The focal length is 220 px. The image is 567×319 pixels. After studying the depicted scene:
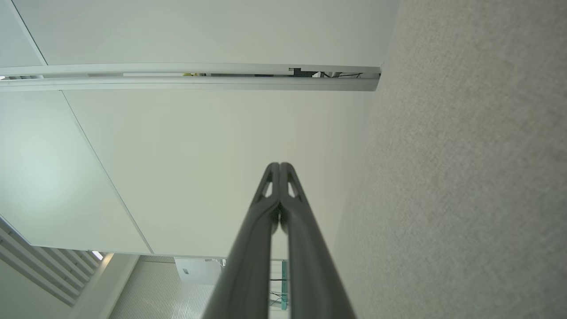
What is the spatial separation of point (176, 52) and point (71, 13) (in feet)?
1.05

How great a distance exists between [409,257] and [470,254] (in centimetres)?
8.5

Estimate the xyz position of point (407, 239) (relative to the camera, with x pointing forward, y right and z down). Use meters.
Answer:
(0.236, 0.139, 0.090)

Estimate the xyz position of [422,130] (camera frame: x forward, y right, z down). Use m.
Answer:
(0.213, 0.140, -0.027)

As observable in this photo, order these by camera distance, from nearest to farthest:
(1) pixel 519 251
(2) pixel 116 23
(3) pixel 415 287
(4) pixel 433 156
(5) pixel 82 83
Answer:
1. (1) pixel 519 251
2. (4) pixel 433 156
3. (3) pixel 415 287
4. (2) pixel 116 23
5. (5) pixel 82 83

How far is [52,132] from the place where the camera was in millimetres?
864

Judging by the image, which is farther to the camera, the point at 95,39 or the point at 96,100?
the point at 96,100

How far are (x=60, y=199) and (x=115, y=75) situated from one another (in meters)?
0.90

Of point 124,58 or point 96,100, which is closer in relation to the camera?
point 124,58

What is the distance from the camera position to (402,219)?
0.25 metres

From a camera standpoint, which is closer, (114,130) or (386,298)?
(386,298)

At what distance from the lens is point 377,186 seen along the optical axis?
0.32m

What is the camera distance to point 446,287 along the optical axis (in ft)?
0.57

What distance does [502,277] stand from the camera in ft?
0.42

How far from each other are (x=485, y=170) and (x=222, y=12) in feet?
2.12

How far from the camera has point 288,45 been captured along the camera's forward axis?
596 millimetres

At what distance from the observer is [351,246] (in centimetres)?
44.1

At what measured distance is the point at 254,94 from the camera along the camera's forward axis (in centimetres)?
69.4

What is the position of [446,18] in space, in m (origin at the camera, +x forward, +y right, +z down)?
(0.182, 0.143, -0.121)

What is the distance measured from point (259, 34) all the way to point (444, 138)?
1.814ft

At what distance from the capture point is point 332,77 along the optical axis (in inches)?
25.51

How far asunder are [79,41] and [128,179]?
0.58 m

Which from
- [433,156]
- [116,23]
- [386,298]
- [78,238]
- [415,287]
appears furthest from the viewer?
[78,238]
